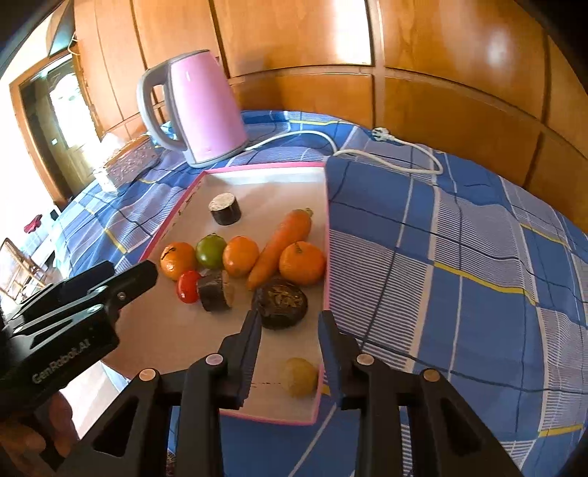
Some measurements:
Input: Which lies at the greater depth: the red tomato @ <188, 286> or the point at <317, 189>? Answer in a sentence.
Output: As for the red tomato @ <188, 286> and the point at <317, 189>, the farther away is the point at <317, 189>.
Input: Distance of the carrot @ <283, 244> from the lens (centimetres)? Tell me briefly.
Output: The camera is separated from the carrot @ <283, 244> by 20.2 cm.
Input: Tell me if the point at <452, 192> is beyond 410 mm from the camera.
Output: no
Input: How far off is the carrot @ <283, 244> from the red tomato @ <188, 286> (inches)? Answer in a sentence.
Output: A string stretched from the red tomato @ <188, 286> to the carrot @ <283, 244> would measure 3.7 in.
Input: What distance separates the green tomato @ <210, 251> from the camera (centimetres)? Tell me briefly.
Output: The green tomato @ <210, 251> is at a depth of 20.3 cm.
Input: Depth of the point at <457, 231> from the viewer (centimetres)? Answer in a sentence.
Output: From the lens, the point at <457, 231> is about 21.9 cm away.
